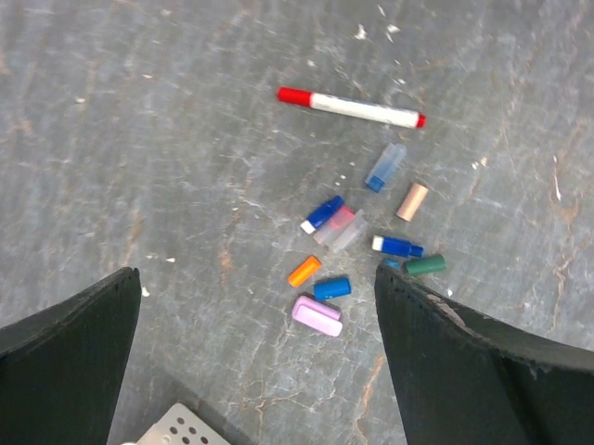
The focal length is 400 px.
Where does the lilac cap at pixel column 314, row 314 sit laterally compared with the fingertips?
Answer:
right by 4.9 cm
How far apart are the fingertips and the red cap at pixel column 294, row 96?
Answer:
23.0 cm
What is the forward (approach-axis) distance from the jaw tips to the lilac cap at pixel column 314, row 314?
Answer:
8.1 cm
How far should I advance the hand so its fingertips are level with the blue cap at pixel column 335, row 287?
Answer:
9.7 cm
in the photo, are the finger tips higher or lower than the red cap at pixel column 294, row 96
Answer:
lower
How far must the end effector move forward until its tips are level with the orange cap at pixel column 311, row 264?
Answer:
11.7 cm
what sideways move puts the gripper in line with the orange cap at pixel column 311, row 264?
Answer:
right by 4.7 cm
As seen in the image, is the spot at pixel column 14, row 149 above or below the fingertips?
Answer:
above
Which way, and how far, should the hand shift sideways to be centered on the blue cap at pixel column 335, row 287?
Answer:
right by 6.7 cm
